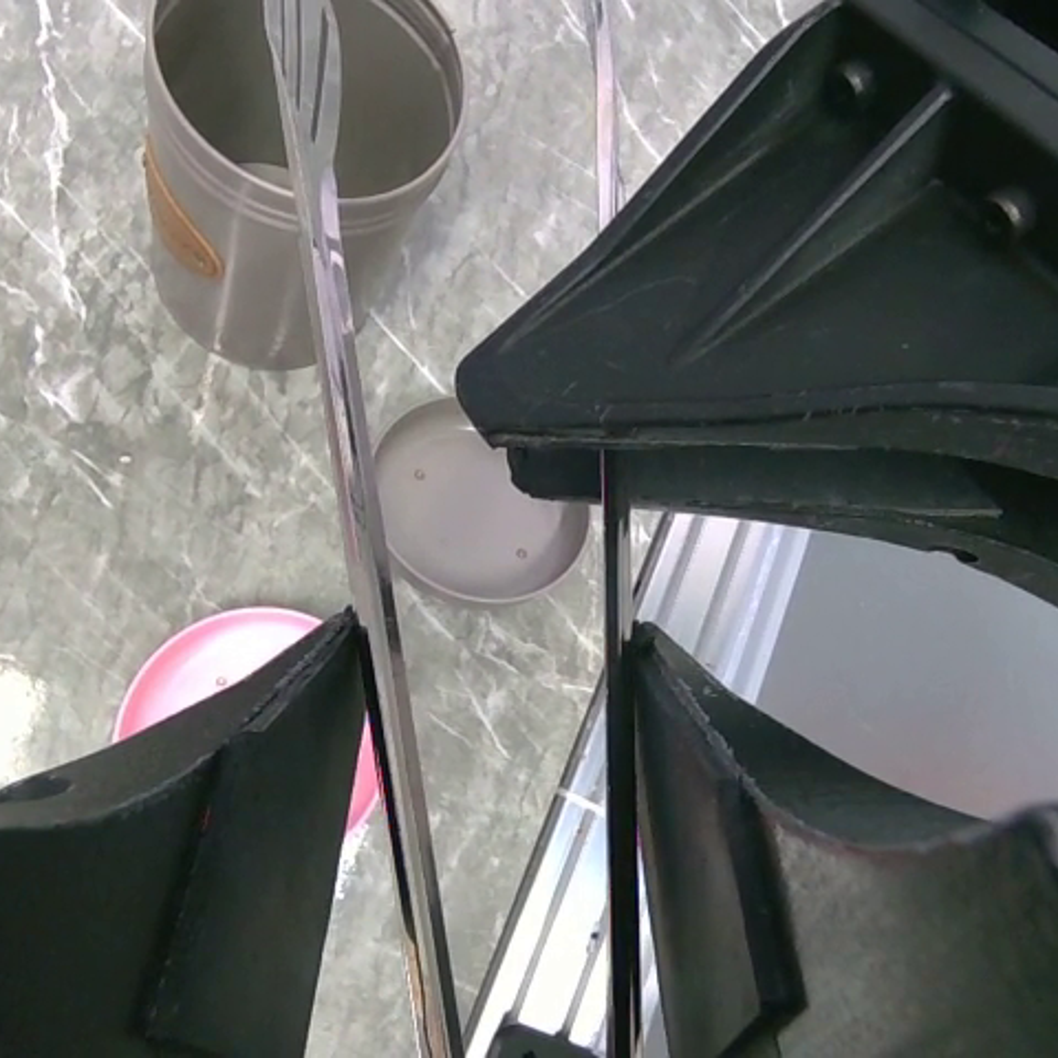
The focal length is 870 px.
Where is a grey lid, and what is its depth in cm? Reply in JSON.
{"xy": [472, 541], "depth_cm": 44.0}
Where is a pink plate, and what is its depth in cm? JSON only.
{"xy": [221, 649], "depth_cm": 37.8}
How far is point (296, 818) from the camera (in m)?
0.106
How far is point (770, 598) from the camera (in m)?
0.507
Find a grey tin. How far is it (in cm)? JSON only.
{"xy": [228, 258], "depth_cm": 31.7}
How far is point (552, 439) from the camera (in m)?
0.130
